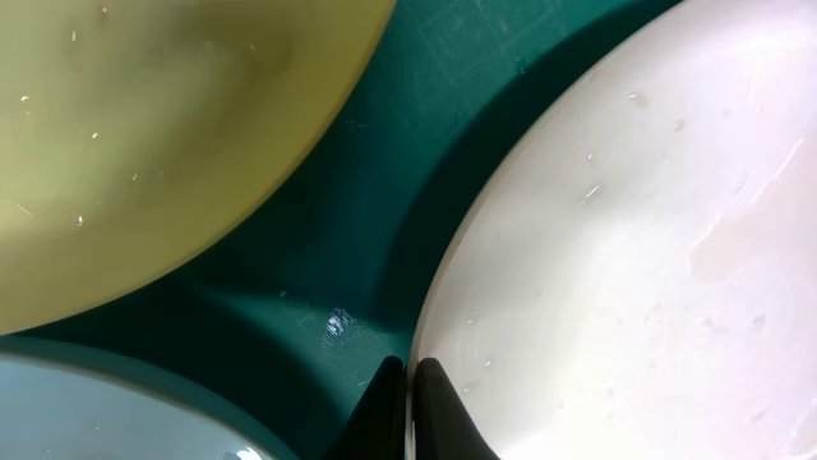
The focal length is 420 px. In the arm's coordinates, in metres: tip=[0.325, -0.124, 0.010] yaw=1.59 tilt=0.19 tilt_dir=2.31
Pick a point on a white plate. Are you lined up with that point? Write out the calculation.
White plate: at (617, 330)
Going straight down, the gripper lands at: (398, 342)
Error right in the image ≈ 0.061 m
Error up in the image ≈ 0.001 m
Image right, in the arm's axes = (cos(yaw), sin(yaw)) = (cos(1.59), sin(1.59)) = (-0.019, 1.000)
Image up, in the arm's axes = (-sin(yaw), cos(yaw)) = (-1.000, -0.019)
Move = error right × image right + error up × image up = 0.061 × (-0.019, 1.000) + 0.001 × (-1.000, -0.019) = (-0.002, 0.061) m
Goal = tip + move = (0.325, -0.124) + (-0.002, 0.061) = (0.323, -0.063) m
Distance to move = √((-0.002)² + 0.061²) = 0.061 m
Lined up (within 0.02 m)? 0.061 ≥ 0.02, so no
